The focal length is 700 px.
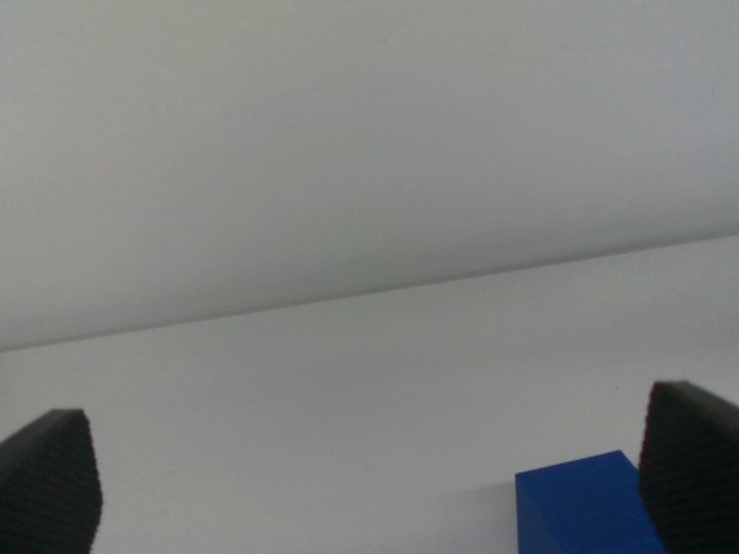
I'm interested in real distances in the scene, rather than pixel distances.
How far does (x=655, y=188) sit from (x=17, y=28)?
54.8 centimetres

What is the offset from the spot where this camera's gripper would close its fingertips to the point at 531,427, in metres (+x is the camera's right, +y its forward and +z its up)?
(0.096, 0.297, -0.060)

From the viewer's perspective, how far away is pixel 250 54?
53.8 centimetres

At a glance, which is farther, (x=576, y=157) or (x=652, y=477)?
(x=576, y=157)

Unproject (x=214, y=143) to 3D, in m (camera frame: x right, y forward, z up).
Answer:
(-0.126, 0.563, 0.108)

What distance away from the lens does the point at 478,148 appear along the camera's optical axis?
1.983ft

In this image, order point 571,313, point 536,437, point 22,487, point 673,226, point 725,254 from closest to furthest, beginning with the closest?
point 22,487 < point 536,437 < point 571,313 < point 725,254 < point 673,226

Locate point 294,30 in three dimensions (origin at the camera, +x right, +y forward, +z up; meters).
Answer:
(-0.057, 0.536, 0.190)

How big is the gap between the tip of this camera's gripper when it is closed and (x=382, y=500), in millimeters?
272

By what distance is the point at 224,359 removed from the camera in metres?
0.53

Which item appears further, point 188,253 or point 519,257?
point 519,257

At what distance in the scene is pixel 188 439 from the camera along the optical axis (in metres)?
0.44

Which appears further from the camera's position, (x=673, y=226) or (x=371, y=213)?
(x=673, y=226)

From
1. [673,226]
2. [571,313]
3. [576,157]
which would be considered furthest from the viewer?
[673,226]

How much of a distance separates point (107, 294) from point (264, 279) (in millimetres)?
136

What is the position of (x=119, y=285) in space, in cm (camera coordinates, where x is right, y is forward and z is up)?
(-21.8, 60.1, -0.7)

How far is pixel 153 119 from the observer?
546mm

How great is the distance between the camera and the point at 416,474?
389 millimetres

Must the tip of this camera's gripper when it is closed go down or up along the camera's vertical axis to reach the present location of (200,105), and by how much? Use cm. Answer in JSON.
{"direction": "up", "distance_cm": 16.5}

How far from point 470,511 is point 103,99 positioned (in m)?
0.40

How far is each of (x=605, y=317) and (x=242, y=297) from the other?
308 millimetres

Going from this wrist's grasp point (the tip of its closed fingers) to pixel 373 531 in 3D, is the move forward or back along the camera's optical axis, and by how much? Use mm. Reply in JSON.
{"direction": "forward", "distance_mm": 238}

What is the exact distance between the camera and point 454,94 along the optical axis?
1.903 ft

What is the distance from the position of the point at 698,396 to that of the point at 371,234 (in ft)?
1.70

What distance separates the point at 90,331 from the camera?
615 mm

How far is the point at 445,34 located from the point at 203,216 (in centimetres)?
24.7

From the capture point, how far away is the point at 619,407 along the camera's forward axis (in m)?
0.42
